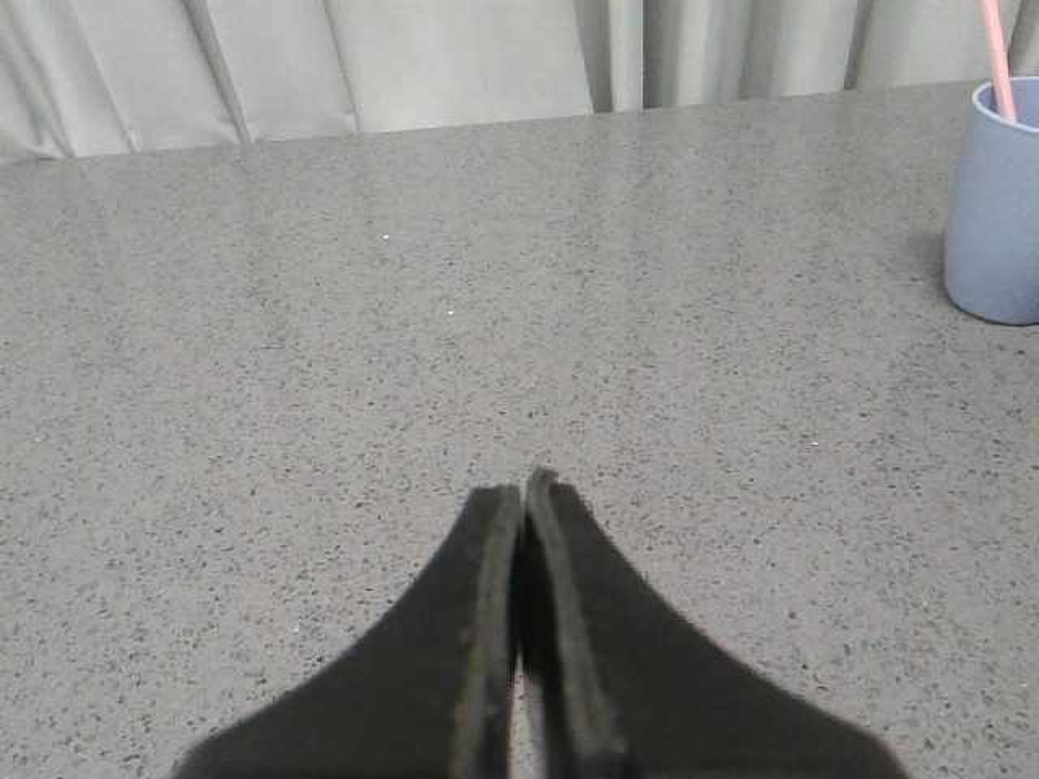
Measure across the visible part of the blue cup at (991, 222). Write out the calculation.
True size ≈ 11.5 cm
Opposite edges: (991, 85), (991, 320)
Size in pixels = 320 - 85 = 235 px
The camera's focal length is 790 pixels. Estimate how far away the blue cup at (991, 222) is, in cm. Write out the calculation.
Distance = focal length * true size / size in pixels = 790 * 11.5 / 235 = 38.7 cm
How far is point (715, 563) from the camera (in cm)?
30.3
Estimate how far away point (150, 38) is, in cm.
59.8
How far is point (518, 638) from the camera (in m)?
0.10
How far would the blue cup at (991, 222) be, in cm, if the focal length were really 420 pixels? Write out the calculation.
Distance = focal length * true size / size in pixels = 420 * 11.5 / 235 = 20.6 cm
